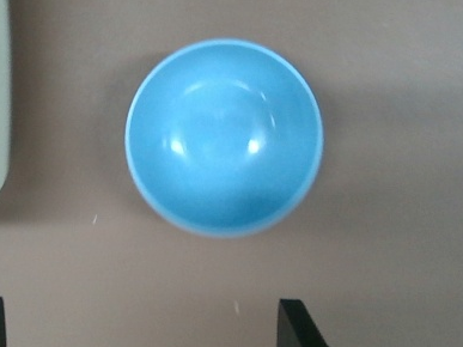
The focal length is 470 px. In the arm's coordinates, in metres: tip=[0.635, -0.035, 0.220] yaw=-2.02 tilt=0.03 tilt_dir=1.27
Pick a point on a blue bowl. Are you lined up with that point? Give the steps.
Blue bowl: pixel (223, 139)
Where the gripper would land: (163, 217)
Offset right in the image: about 0.046 m
Offset up in the image: about 0.052 m
Image right, in the arm's axes = (cos(yaw), sin(yaw)) = (cos(-2.02), sin(-2.02)) = (-0.434, -0.901)
Image up, in the arm's axes = (-sin(yaw), cos(yaw)) = (0.901, -0.434)
Move = offset right * image right + offset up * image up = 0.046 * (-0.434, -0.901) + 0.052 * (0.901, -0.434) = (0.027, -0.064) m
Target = tip + move = (0.635, -0.035) + (0.027, -0.064) = (0.662, -0.099) m
Distance to move = sqrt(0.027^2 + (-0.064)^2) = 0.069 m
Lined up (within 0.02 m)? 0.069 >= 0.02, so no
